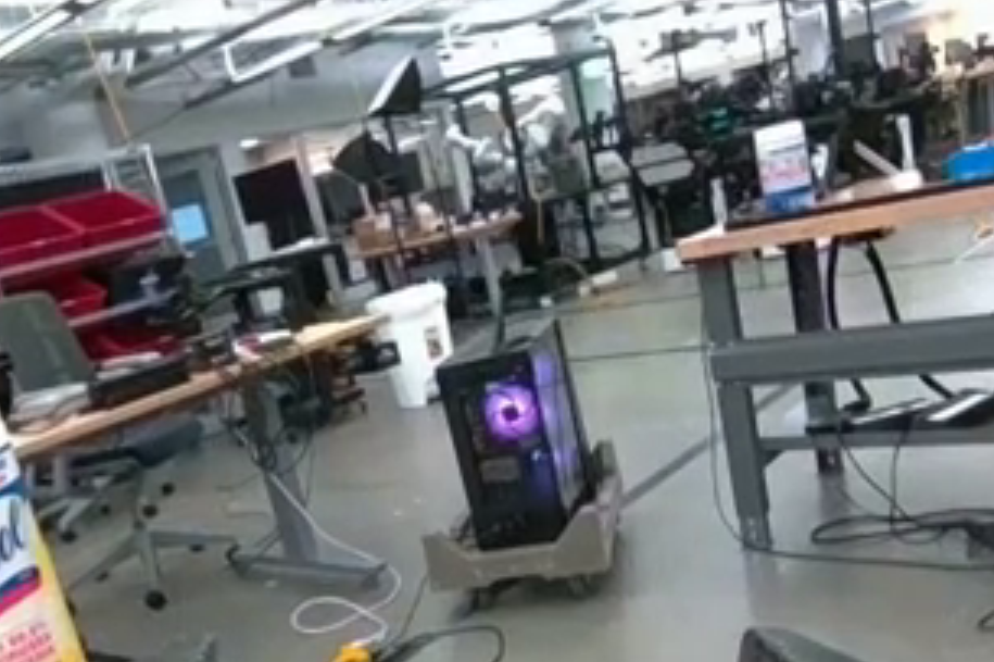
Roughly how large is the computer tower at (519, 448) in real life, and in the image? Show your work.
Actual span ≈ 49.4 cm
Edge pixels: (498, 346), (540, 544)
Span in the image = √((540 - 498)² + (544 - 346)²) = 202 px
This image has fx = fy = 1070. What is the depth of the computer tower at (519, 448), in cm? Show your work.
Distance = focal length · actual span / span in the image = 1070 · 49.4 / 202 = 261.7 cm
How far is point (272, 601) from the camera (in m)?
3.108
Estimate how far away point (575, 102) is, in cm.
473.3
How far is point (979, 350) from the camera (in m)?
2.079
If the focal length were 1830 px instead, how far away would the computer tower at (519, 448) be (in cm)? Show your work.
Distance = focal length · actual span / span in the image = 1830 · 49.4 / 202 = 447.5 cm
